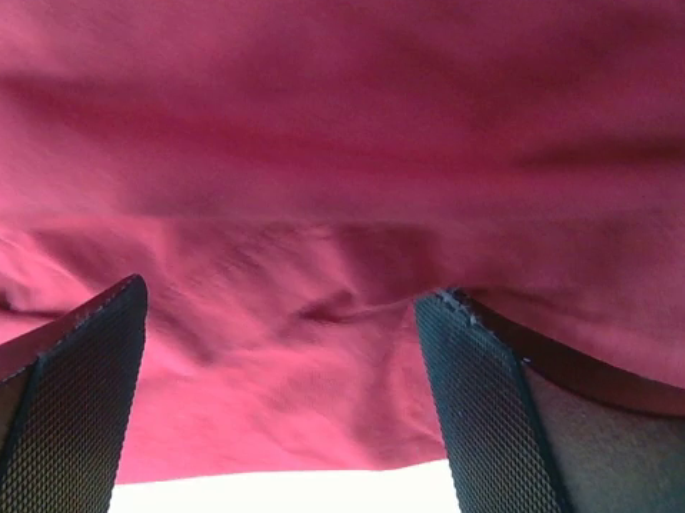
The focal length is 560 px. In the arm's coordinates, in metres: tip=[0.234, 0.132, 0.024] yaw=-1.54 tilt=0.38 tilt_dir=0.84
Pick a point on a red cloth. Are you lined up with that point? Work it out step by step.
Red cloth: at (303, 100)
Spot straight below the gripper: (293, 268)
Offset right in the picture ~ 0.003 m
Offset up in the picture ~ 0.051 m
Picture right, in the arm's axes = (cos(yaw), sin(yaw)) = (cos(-1.54), sin(-1.54)) = (0.031, -1.000)
Picture up, in the arm's axes = (-sin(yaw), cos(yaw)) = (1.000, 0.031)
Move = offset right * picture right + offset up * picture up = 0.003 * (0.031, -1.000) + 0.051 * (1.000, 0.031) = (0.051, -0.001) m
Goal = tip + move = (0.234, 0.132) + (0.051, -0.001) = (0.285, 0.131) m
Length of the move = sqrt(0.051**2 + (-0.001)**2) = 0.051 m
Lined up (within 0.02 m)? 0.051 >= 0.02, so no
